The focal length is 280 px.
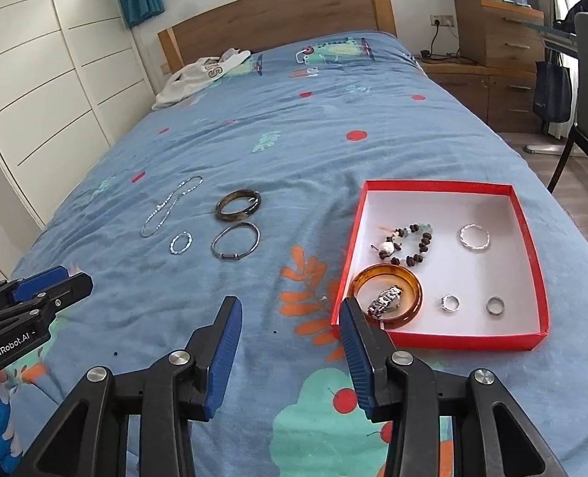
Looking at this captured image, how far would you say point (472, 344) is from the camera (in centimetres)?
19.6

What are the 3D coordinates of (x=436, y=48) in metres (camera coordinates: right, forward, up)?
(0.947, 1.390, 1.246)

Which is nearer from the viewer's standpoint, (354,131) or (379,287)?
(379,287)

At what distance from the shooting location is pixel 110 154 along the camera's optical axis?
982mm

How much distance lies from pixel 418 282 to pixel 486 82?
162.4cm

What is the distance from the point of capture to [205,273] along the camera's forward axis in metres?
0.36

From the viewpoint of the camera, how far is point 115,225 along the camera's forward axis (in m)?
0.51

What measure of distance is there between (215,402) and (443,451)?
0.20 metres

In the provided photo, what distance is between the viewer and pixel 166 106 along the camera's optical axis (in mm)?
1324

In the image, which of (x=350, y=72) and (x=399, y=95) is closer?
(x=399, y=95)

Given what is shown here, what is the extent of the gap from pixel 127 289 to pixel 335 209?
33.6 centimetres

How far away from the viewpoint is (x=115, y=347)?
0.30 meters

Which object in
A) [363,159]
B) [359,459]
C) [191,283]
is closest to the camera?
[359,459]

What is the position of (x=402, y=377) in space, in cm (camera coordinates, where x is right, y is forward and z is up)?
(3.1, 7.1, -4.0)

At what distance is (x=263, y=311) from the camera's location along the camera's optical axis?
0.975 ft

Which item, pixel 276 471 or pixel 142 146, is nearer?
pixel 276 471

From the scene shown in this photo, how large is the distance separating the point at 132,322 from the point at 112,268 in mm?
145

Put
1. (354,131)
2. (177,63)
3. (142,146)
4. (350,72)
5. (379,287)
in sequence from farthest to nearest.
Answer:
(177,63) > (350,72) > (142,146) > (354,131) > (379,287)

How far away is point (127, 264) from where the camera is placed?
41.7cm

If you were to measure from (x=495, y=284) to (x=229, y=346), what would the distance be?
0.919 feet

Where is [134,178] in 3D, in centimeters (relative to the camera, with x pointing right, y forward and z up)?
(-42.0, 65.3, 15.7)

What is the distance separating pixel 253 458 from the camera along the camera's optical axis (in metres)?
0.19

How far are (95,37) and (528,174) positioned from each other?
7.312 ft
